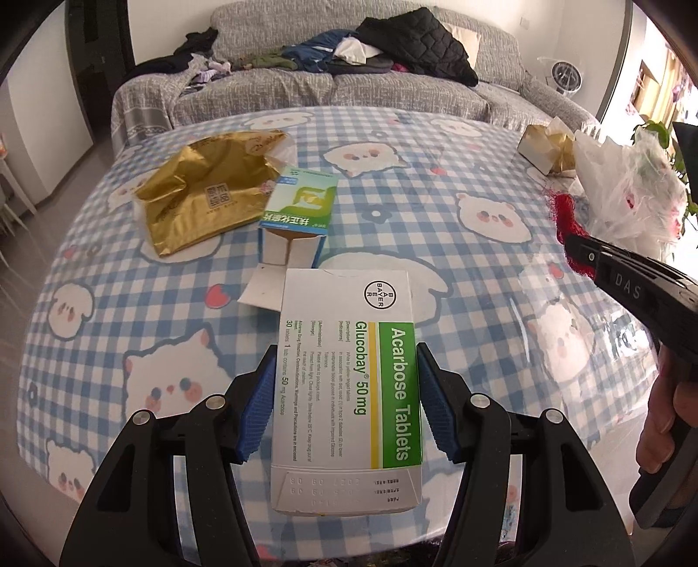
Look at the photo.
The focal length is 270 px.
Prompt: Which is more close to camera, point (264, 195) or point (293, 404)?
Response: Point (293, 404)

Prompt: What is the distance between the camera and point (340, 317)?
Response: Approx. 11.7 cm

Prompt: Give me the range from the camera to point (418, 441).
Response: Approx. 9.2 cm

